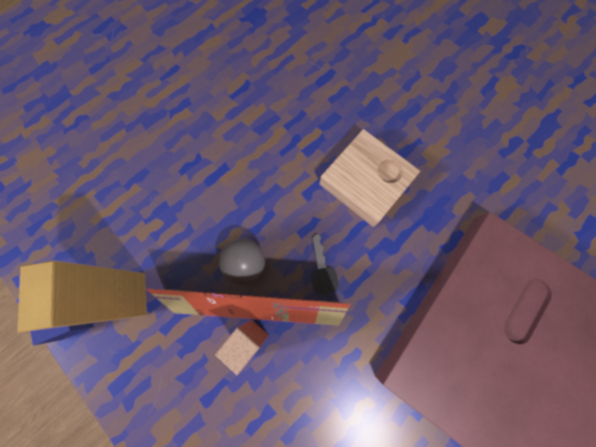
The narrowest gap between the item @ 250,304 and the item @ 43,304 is 1.0in.
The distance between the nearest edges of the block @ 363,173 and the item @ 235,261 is 3.4in.
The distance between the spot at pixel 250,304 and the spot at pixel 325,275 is 3.1in.
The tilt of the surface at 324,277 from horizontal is 0 degrees.
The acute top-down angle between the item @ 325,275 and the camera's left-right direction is 81 degrees.
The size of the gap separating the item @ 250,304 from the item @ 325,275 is 0.2in.
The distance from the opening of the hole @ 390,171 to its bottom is 0.3in.
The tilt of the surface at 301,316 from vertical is 19 degrees.
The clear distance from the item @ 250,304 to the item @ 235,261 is 0.4in.
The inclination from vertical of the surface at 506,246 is 90 degrees.
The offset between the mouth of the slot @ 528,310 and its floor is 0.2in.
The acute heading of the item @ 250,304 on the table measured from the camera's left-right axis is 4 degrees.
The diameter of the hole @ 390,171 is 0.9in.
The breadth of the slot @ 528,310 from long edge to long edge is 0.9in.
